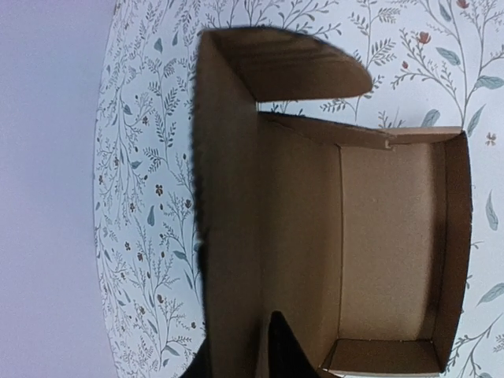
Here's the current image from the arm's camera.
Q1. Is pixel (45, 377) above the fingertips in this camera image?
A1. No.

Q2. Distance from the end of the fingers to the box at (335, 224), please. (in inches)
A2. Approximately 4.5 inches.

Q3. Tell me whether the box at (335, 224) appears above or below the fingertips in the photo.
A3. Above.

